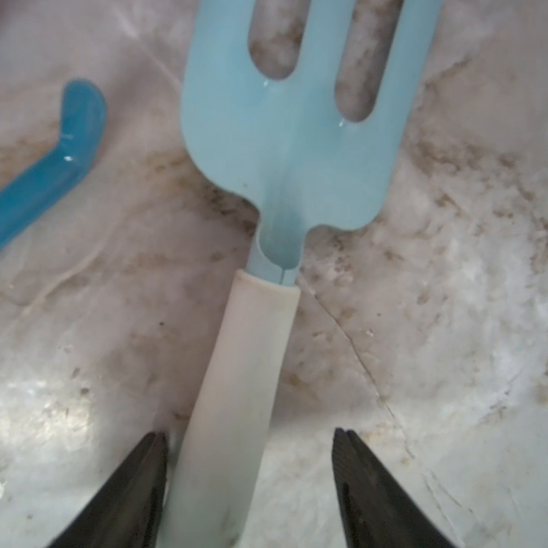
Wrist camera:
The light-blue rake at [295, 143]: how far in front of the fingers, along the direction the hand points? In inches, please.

Roughly 1 inch ahead of the tips.

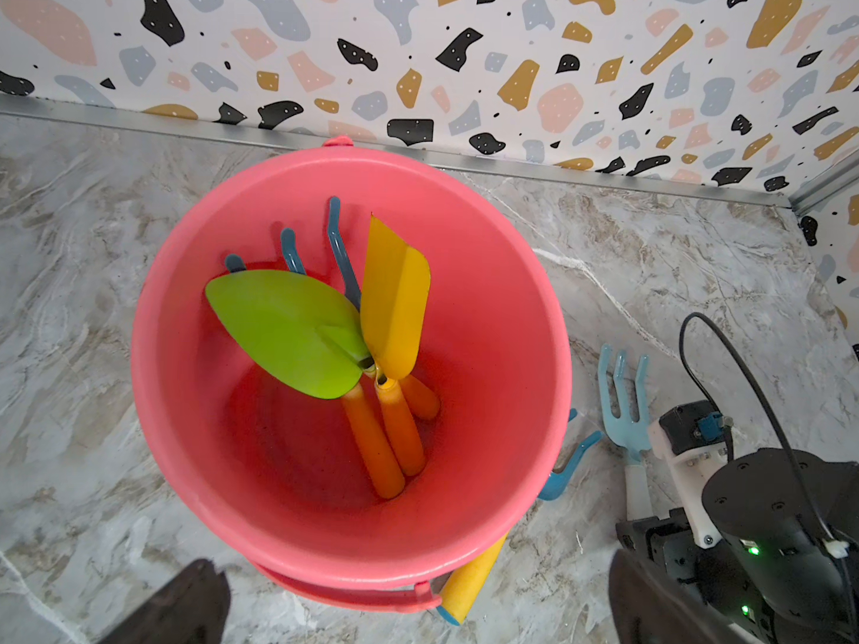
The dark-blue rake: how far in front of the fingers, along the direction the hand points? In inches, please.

Roughly 8 inches ahead of the tips.

